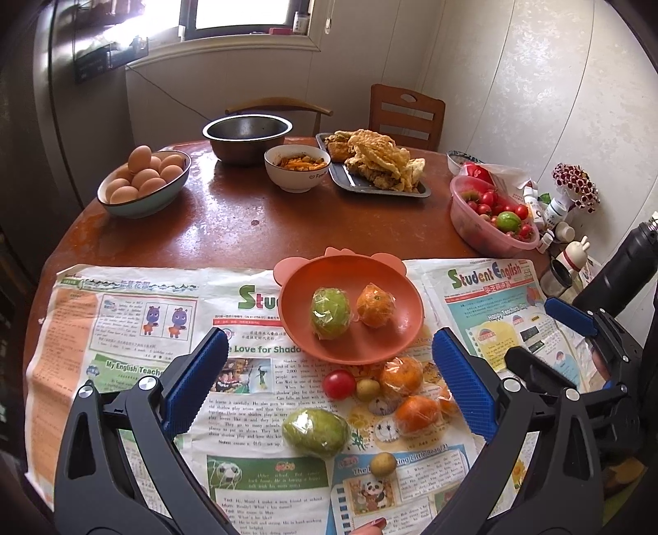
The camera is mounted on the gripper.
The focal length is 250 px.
Estimate depth: the orange plate. No need to be exact. Say it as you would aloud.
two hundred fifty-seven millimetres
Is there a wrapped green fruit in this image?
yes
i need the depth for the steel bowl
No need to be exact. Say it as you would aloud.
five hundred millimetres
Locate a wrapped orange with one point.
(x=375, y=305)
